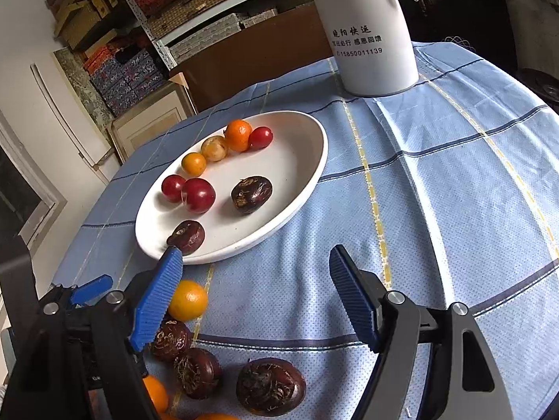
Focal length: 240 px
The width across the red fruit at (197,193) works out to 4.0 cm.
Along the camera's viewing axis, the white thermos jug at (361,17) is 25.0 cm out.
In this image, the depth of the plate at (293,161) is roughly 28.3 cm.
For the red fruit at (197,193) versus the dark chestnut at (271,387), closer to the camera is the dark chestnut.
